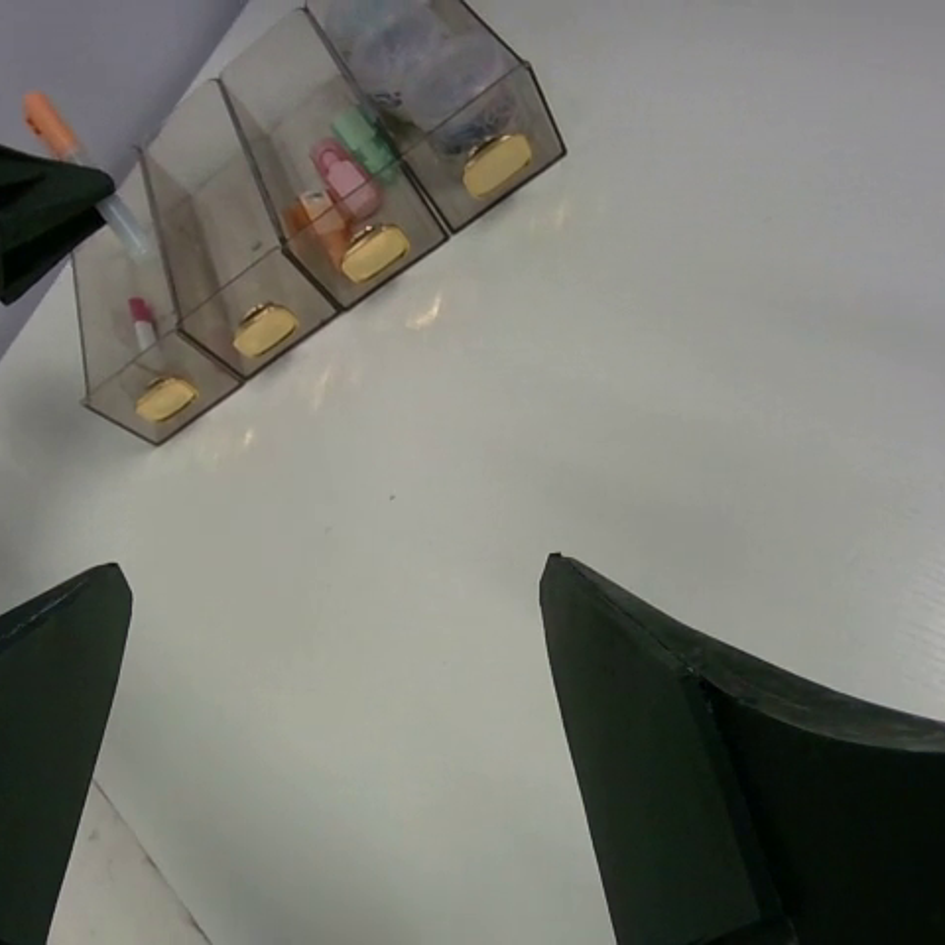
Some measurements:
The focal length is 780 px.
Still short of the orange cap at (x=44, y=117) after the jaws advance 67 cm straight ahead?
no
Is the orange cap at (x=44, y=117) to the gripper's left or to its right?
left
